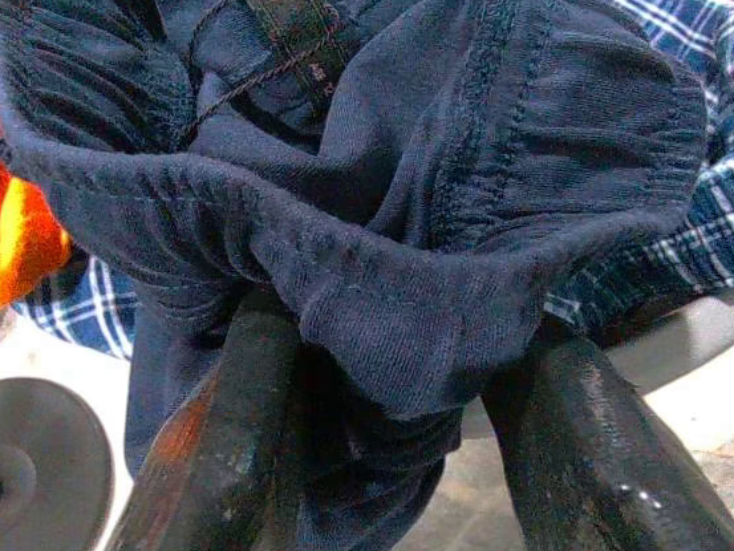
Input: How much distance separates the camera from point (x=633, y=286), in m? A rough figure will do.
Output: Approx. 0.16 m
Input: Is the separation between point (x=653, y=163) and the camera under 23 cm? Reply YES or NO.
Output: YES
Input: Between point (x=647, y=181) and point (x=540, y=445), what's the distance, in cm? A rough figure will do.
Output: Approx. 5 cm
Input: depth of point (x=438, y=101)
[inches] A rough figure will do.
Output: Approx. 4 in
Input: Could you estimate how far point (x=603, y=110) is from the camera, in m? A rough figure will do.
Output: Approx. 0.10 m
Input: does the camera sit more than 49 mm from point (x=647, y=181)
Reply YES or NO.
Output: YES
